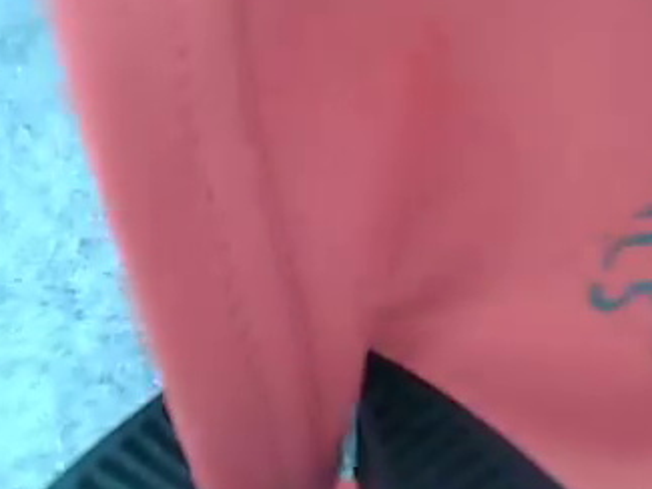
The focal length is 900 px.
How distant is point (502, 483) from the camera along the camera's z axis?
10.0cm

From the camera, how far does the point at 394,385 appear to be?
0.122 m

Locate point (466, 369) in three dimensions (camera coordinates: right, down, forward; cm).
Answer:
(2.1, 1.9, 13.7)

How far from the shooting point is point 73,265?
0.137 metres

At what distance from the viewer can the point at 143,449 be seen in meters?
0.108

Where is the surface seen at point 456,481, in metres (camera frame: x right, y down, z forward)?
(0.015, 0.026, 0.101)

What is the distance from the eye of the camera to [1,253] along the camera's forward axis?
136 millimetres

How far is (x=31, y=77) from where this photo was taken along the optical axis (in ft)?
0.396

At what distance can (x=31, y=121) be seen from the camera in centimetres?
12.4

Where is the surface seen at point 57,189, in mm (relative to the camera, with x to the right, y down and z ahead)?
(-38, -8, 130)

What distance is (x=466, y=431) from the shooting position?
0.110 metres

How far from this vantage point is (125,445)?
0.108 metres
